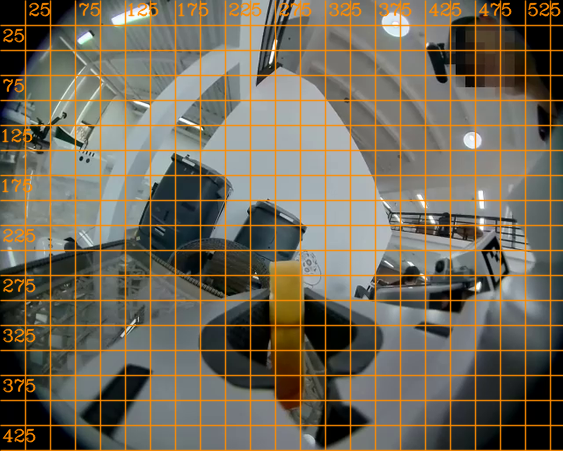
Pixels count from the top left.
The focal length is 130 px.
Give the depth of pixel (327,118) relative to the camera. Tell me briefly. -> Its depth is about 199 centimeters.
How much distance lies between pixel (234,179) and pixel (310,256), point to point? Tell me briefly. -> ~162 centimeters
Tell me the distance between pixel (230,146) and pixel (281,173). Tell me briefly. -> Looks like 82 centimeters.
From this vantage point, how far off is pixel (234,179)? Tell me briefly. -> It's roughly 171 centimeters from the lens.
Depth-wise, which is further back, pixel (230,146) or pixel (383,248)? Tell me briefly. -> That would be pixel (383,248).
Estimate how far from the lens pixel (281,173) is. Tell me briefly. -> About 186 centimeters from the camera.
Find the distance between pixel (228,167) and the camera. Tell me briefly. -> About 168 centimeters from the camera.
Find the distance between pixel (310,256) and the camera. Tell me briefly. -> It's roughly 205 centimeters from the lens.
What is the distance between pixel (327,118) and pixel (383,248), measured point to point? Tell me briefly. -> Estimated: 295 centimeters.
